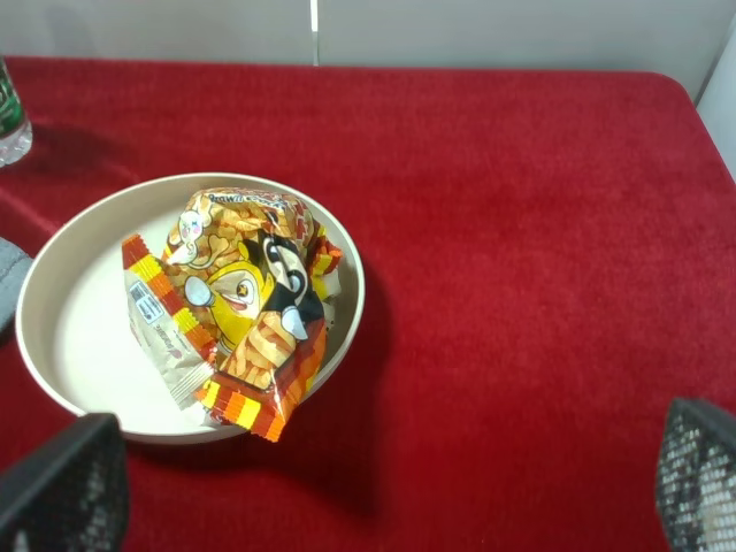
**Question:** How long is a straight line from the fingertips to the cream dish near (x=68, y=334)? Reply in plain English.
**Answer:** roughly 372 mm

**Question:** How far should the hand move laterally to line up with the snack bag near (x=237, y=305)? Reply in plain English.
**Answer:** 81 mm left, approximately.

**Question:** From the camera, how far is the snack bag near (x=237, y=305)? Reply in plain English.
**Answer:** Roughly 417 mm from the viewpoint.

